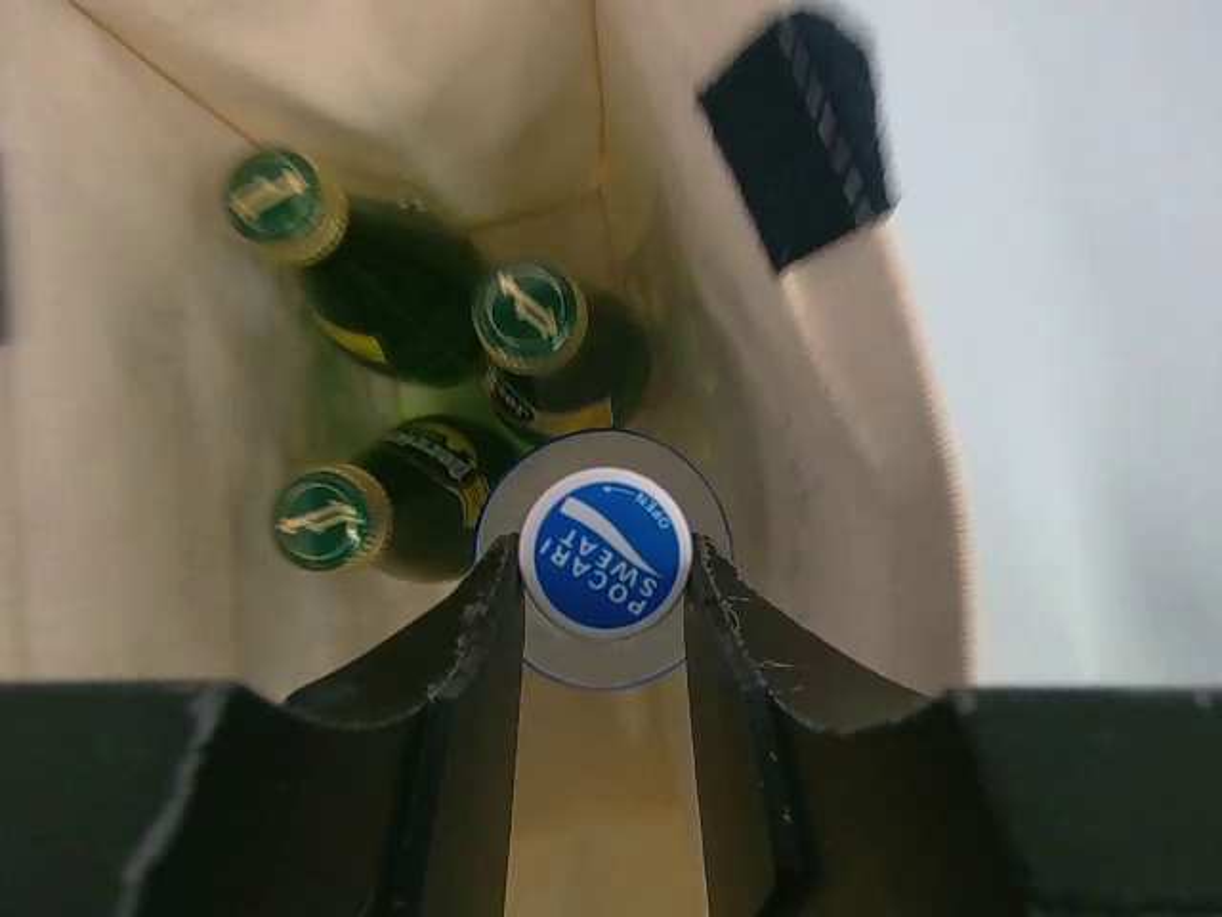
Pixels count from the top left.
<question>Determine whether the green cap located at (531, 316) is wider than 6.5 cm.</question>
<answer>no</answer>
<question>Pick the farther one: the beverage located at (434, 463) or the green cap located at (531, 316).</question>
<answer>beverage</answer>
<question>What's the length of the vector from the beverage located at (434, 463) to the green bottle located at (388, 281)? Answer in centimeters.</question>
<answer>5.9</answer>
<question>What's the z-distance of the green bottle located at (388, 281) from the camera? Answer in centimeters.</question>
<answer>23.4</answer>
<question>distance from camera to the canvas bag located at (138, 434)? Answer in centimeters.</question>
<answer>17.4</answer>
